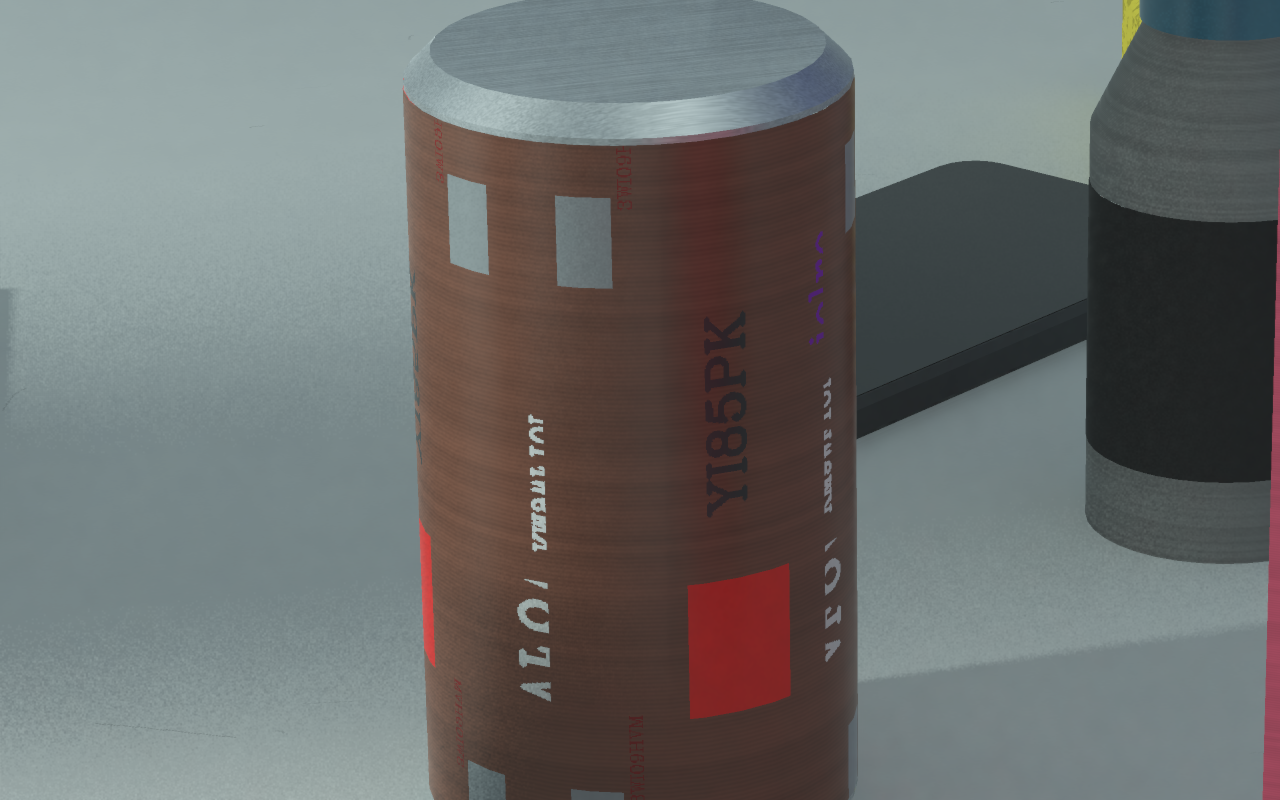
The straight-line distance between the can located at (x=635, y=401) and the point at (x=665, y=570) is 0.027 m.
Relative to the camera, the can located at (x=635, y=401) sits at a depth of 0.713 m.
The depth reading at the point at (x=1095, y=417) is 0.864 m.
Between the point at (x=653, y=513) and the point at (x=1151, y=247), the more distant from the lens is the point at (x=1151, y=247).
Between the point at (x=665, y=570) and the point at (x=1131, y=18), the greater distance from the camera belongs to the point at (x=1131, y=18).
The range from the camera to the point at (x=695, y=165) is 0.702 m.
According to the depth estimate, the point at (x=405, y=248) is 1.023 m from the camera.
